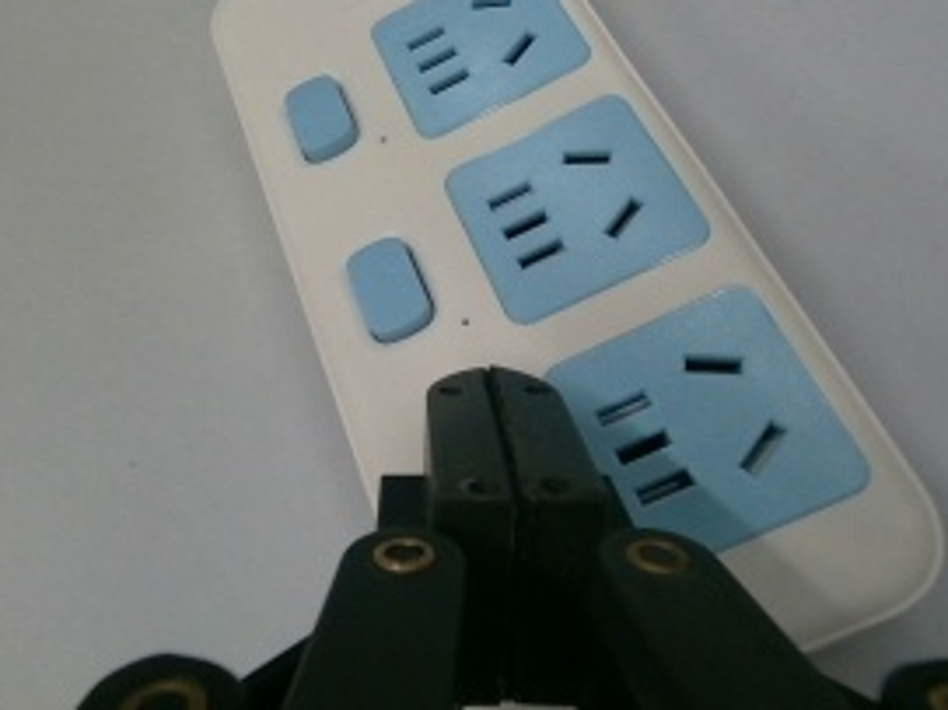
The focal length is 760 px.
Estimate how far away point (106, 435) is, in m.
0.170
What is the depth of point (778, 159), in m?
0.149
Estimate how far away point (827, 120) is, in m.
0.149
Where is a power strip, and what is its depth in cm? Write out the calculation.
Location: (515, 236)
Edges: (354, 445), (717, 196)
Size in pixels = sqrt((717 - 354)^2 + (445 - 196)^2) = 440 px
Physical size: about 6.9 cm
Depth = focal length * physical size / size in pixels = 760 * 6.9 / 440 = 11.9 cm
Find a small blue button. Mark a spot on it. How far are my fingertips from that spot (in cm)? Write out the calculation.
Where the fingertips would meet: pixel (468, 418), depth: about 11.2 cm
Small blue button: pixel (397, 306), depth: about 12.6 cm
Ahead = object depth - fingertip depth = 12.6 - 11.2 = 1.4 cm
Right of the fingertips: about -1.1 cm
Down from the fingertips: about -1.8 cm
Straight-line distance = sqrt(ahead^2 + right^2 + down^2) = sqrt(1.4^2 + (-1.1)^2 + (-1.8)^2) = 2.5 cm
